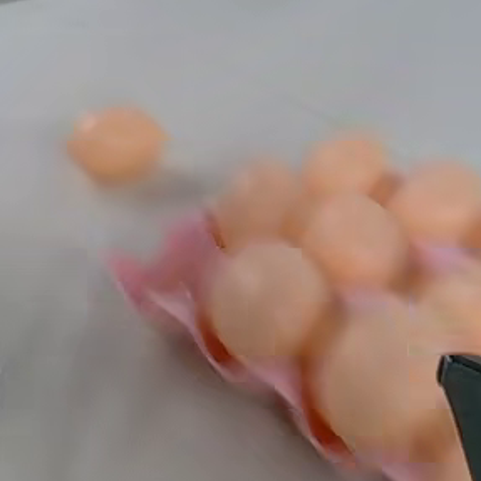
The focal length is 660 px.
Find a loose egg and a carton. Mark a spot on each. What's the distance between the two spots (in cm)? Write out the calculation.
Loose egg: pixel (119, 143), depth ~ 32.3 cm
Carton: pixel (163, 285), depth ~ 24.7 cm
Difference across the image ~ 7.8 cm
Depth difference = 32.3 - 24.7 = 7.6 cm
Total distance = sqrt(difference across the image**2 + depth difference**2) = sqrt(7.8**2 + 7.6**2) = 10.9 cm
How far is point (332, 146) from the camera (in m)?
0.28
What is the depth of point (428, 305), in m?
0.20
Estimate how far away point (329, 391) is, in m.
0.19
